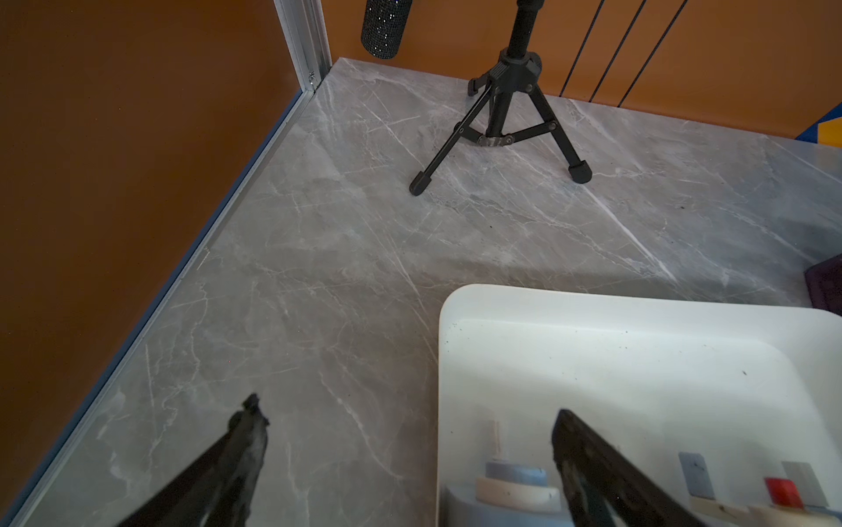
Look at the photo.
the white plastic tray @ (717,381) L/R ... right
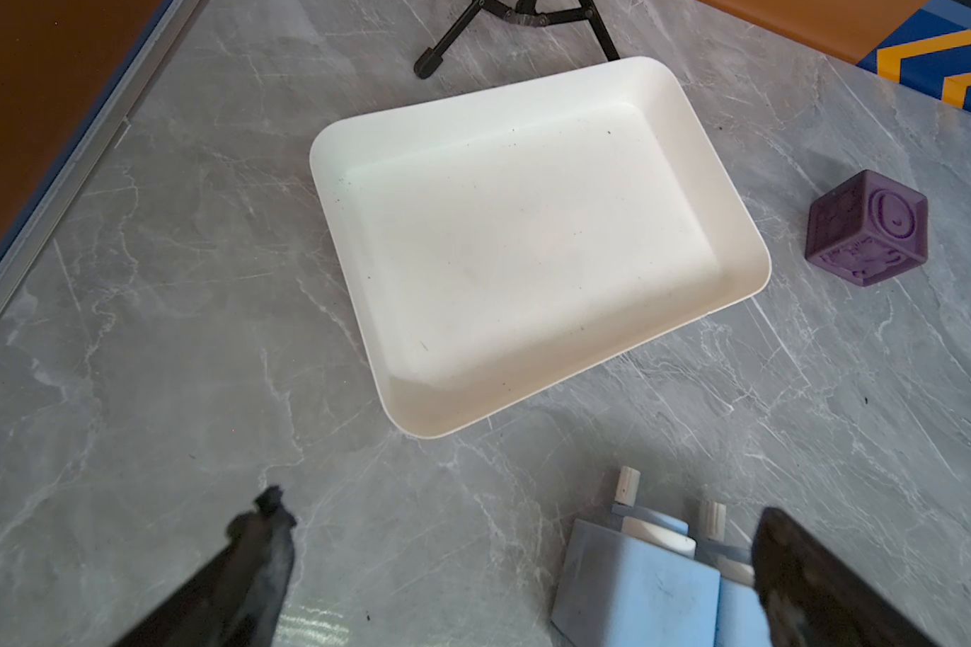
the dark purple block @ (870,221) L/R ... right
